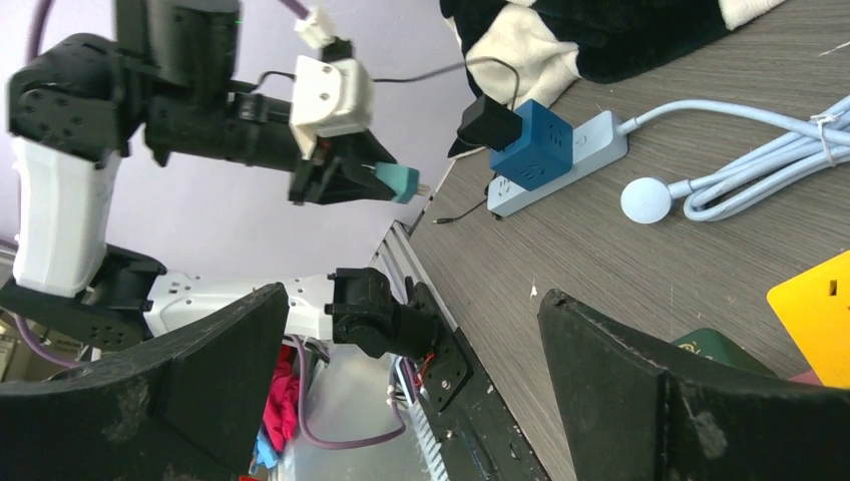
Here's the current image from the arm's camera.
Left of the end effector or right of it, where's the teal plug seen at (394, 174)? Should be left.
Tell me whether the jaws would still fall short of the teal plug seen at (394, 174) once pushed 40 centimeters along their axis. No
